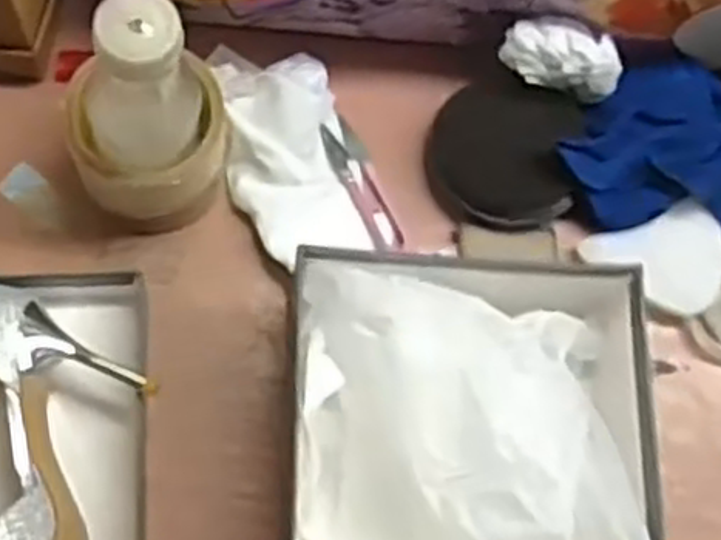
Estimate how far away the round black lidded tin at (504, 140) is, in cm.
63.7
